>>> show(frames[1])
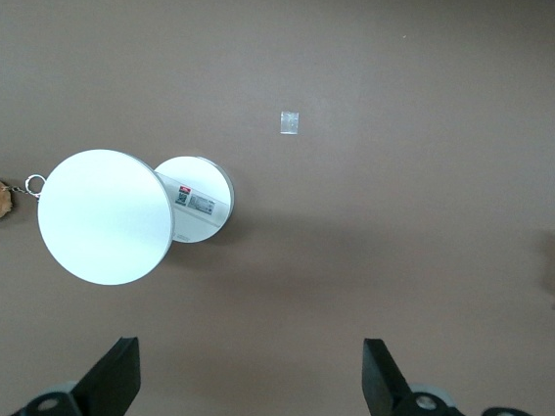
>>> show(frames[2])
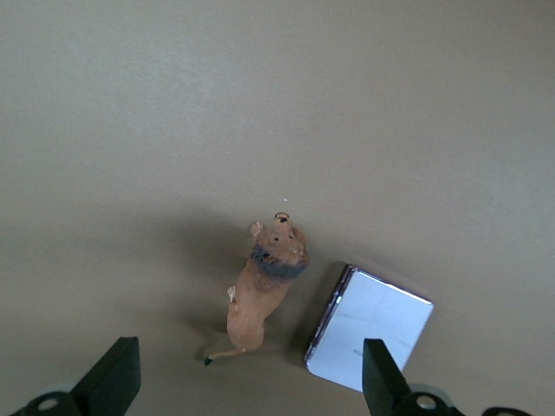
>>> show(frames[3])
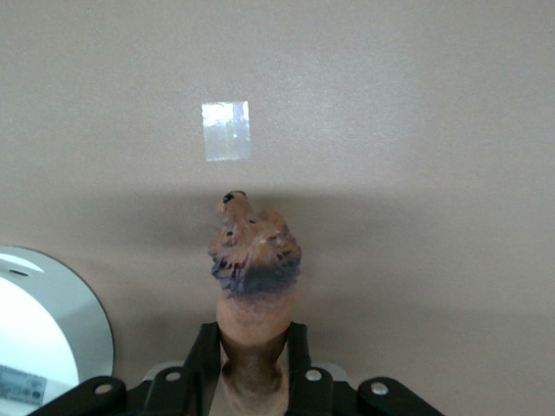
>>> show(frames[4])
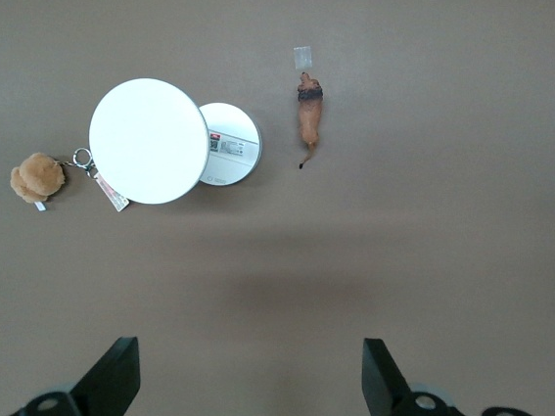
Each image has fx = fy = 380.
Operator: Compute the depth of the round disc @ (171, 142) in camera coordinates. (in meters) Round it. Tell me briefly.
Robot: Looks like 0.35 m.
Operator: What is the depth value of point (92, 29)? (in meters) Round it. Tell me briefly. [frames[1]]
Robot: That's 0.51 m.
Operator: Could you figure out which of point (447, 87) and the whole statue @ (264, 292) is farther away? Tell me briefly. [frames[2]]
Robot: The more distant is point (447, 87).
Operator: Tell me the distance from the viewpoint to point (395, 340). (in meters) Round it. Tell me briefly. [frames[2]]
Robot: That's 0.29 m.
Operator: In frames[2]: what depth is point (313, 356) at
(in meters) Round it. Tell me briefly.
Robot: I'd say 0.28 m.
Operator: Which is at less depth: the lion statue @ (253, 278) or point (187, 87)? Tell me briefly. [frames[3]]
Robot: Closer: the lion statue @ (253, 278)
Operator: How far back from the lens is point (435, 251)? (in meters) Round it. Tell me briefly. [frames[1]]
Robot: Roughly 0.55 m from the viewpoint.
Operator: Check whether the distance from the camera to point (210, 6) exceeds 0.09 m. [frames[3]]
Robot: yes
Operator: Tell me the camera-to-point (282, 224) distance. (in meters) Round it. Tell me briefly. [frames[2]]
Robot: Depth: 0.21 m.
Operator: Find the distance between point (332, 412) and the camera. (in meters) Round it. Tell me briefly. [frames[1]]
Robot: It's roughly 0.59 m from the lens.
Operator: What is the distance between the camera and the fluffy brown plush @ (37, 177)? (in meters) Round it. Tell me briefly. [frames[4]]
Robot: Somewhere near 0.56 m.
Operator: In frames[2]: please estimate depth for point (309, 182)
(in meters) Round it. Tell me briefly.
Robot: It's 0.28 m away.
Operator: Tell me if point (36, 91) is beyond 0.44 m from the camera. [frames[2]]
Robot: no
